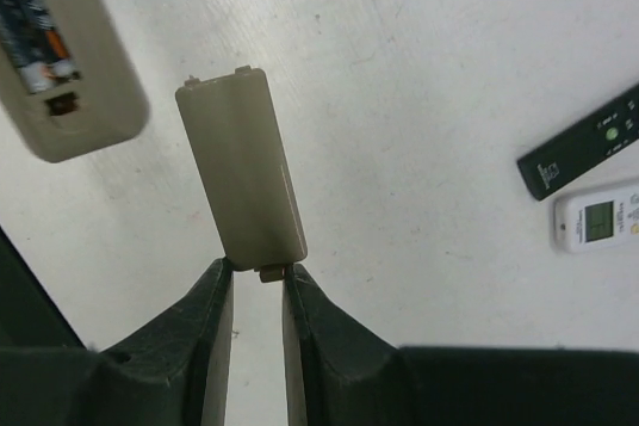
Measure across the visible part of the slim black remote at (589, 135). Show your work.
Real size ≈ 3.6 cm
Endpoints: (580, 121), (604, 159)
Size in pixels = √((604 - 580)² + (159 - 121)²) = 45 px
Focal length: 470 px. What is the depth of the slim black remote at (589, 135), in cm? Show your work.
Depth = focal length · real size / size in pixels = 470 · 3.6 / 45 = 37.6 cm
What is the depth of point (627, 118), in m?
0.364
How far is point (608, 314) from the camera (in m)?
0.418
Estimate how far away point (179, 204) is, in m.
0.351
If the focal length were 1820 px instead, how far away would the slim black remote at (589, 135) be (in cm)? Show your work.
Depth = focal length · real size / size in pixels = 1820 · 3.6 / 45 = 145.6 cm
